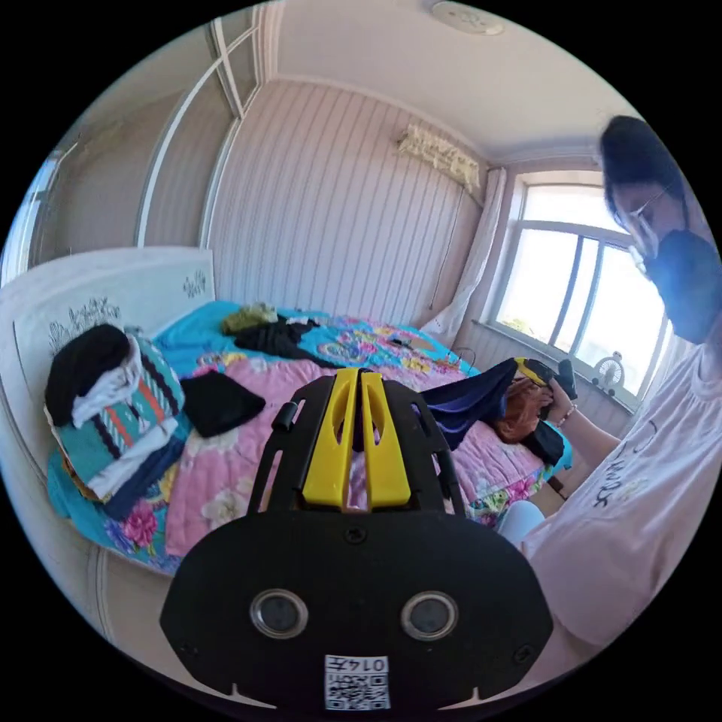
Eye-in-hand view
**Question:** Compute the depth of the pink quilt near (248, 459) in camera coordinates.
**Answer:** ~1.7 ft

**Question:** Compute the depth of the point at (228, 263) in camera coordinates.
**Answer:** ~5.6 ft

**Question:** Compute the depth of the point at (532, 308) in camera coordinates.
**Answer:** ~6.2 ft

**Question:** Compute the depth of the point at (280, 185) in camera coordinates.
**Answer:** ~4.9 ft

